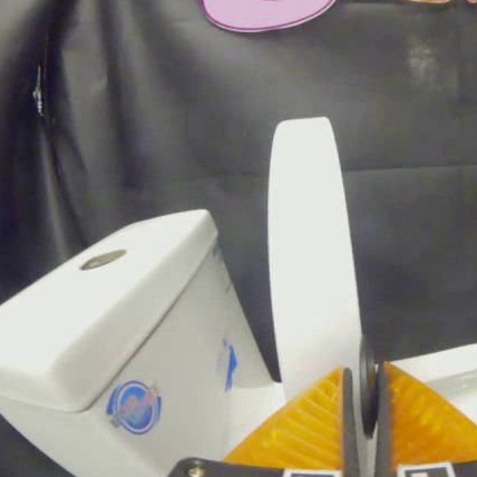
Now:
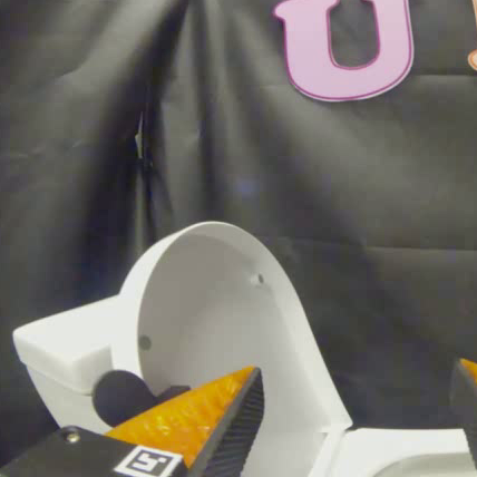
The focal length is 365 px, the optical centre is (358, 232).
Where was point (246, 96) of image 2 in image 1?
[155, 32]
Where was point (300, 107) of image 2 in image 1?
[215, 40]
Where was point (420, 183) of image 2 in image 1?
[348, 107]
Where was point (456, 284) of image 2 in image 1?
[394, 206]
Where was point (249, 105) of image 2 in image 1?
[158, 41]
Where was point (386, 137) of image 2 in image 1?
[309, 63]
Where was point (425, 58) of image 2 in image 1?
out of view
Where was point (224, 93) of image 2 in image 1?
[131, 31]
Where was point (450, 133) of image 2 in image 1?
[376, 57]
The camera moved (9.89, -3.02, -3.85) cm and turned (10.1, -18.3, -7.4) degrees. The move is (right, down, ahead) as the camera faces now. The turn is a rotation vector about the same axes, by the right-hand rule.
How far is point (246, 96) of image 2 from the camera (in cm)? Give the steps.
Match in image 1: (155, 32)
Lens distortion: too large to triangulate
Estimated depth: about 71.5 cm
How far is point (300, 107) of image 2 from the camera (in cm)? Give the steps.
Match in image 1: (215, 40)
Lens distortion: too large to triangulate
Estimated depth: about 71.3 cm
